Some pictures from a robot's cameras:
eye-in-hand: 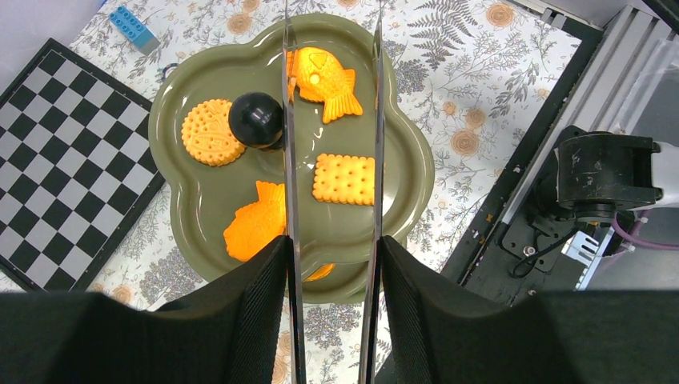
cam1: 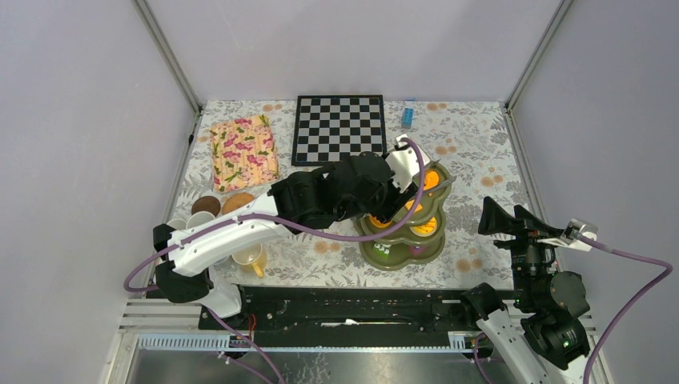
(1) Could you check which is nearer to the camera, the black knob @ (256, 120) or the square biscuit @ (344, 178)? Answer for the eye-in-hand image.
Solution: black knob
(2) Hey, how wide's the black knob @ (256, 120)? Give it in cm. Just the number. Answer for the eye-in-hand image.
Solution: 2.7
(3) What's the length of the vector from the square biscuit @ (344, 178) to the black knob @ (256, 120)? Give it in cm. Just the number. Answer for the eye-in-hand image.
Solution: 8.1
